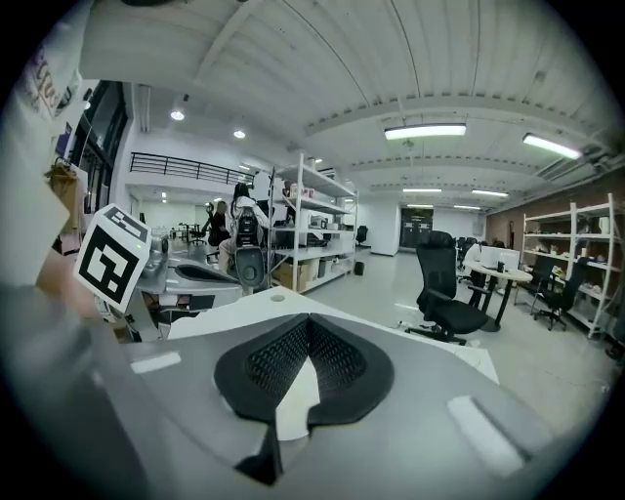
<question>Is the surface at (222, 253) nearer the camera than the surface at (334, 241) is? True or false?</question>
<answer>True</answer>
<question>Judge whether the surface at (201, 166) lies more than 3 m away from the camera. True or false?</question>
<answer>True</answer>
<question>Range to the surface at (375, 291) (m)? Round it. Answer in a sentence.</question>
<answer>The camera's distance to the surface at (375, 291) comes out to 2.0 m.</answer>
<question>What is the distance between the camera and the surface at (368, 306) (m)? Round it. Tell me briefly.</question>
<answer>The depth of the surface at (368, 306) is 1.6 m.</answer>
